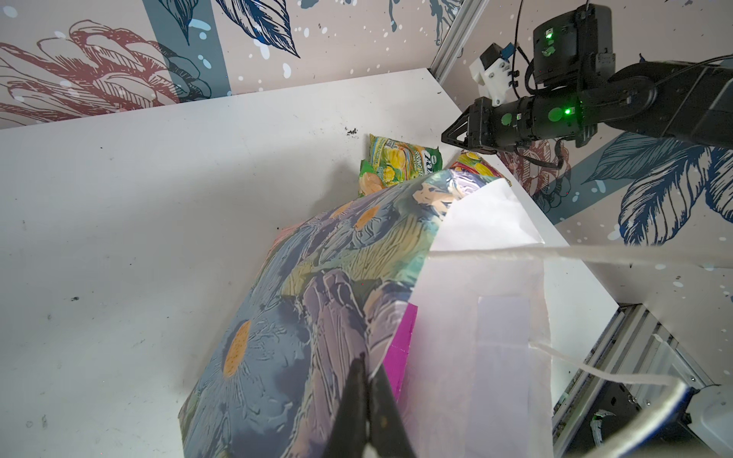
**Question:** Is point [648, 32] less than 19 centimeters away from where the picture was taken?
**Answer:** No.

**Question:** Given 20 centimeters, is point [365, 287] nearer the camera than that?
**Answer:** Yes.

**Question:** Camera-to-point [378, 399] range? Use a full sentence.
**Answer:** The camera sees point [378, 399] at a depth of 7.3 centimeters.

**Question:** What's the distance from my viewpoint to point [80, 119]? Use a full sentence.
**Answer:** The scene depth at point [80, 119] is 38.0 centimeters.

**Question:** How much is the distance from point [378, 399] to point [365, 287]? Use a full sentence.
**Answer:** The vector from point [378, 399] to point [365, 287] has a length of 4.3 centimeters.

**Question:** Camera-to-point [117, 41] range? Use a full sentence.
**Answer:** In this image, the depth of point [117, 41] is roughly 35.6 centimeters.

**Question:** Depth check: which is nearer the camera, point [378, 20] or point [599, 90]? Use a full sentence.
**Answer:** Comparing how far point [378, 20] and point [599, 90] are from the camera, the nearer is point [599, 90].

